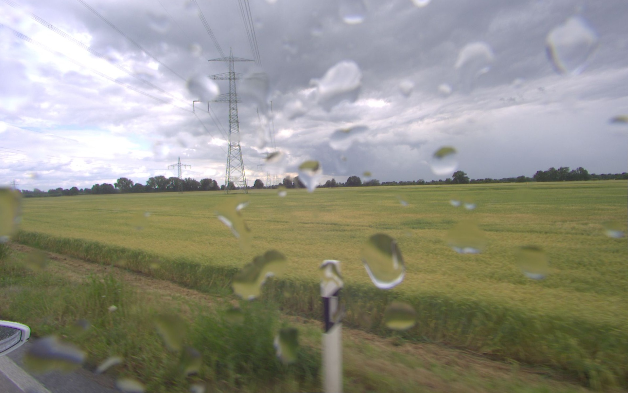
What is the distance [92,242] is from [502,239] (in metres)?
16.8

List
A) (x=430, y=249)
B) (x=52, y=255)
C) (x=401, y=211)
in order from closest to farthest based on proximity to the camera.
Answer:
(x=430, y=249)
(x=52, y=255)
(x=401, y=211)

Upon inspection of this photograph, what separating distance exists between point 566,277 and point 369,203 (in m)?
40.8

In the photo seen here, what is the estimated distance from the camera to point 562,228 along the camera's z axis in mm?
16805

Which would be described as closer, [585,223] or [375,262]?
[375,262]

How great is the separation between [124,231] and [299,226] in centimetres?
997

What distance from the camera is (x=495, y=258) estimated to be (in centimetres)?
975

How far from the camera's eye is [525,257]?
9.76 metres

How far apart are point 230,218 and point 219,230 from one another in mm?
8844

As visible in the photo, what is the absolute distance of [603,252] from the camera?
392 inches

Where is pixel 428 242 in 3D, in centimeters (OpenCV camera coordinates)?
(459, 153, 1285)

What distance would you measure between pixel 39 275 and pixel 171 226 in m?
14.1

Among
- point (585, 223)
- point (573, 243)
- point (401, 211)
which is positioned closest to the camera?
point (573, 243)

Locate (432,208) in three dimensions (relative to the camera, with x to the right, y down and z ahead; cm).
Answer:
(1262, 57, 3425)

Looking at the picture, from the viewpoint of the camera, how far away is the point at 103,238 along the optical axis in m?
14.2

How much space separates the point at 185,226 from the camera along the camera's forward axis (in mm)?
20547

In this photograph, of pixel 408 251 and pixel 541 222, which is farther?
pixel 541 222

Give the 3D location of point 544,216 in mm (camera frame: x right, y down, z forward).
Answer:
(16230, 967, 22628)

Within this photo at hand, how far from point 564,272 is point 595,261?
210 centimetres

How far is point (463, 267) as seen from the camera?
28.4 ft

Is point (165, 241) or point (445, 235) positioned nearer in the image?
point (165, 241)

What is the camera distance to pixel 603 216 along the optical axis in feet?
70.1

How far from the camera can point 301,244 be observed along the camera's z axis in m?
12.9
